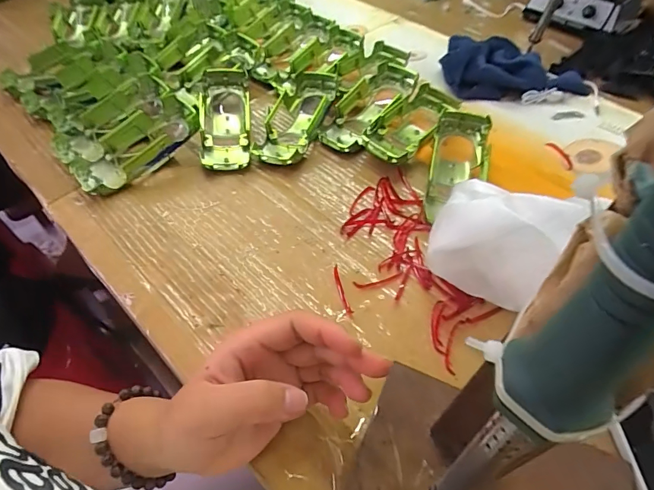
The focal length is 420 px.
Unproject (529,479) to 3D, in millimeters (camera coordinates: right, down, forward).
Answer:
(120, 139, 252)

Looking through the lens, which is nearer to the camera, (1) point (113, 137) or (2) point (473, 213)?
(2) point (473, 213)

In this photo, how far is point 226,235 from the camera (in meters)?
0.373

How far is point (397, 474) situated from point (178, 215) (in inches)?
11.12

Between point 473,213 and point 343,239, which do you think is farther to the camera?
point 343,239

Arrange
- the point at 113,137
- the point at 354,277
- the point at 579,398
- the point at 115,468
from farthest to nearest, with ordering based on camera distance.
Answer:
the point at 113,137, the point at 354,277, the point at 115,468, the point at 579,398

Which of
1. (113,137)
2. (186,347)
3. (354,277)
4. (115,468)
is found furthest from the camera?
(113,137)

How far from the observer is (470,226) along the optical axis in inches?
10.60

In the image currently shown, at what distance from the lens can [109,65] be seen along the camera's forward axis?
1.610 feet

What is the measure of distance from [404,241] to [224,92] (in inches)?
11.26

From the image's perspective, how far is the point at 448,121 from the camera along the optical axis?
1.427 feet

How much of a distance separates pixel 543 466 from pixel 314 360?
0.152m

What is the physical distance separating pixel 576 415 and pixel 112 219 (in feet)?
1.273

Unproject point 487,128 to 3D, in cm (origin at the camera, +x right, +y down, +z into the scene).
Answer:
(16.0, -11.7, 42.5)

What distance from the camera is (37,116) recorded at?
476 mm

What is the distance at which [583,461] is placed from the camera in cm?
25.8

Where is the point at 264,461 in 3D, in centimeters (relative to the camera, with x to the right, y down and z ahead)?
(-3.9, 13.6, 26.0)

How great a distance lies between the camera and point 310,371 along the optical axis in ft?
0.836

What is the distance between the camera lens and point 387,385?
285mm

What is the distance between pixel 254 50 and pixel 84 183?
26.6cm

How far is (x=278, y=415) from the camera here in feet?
0.671

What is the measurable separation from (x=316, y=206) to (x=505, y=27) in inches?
21.01

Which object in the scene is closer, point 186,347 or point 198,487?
point 186,347
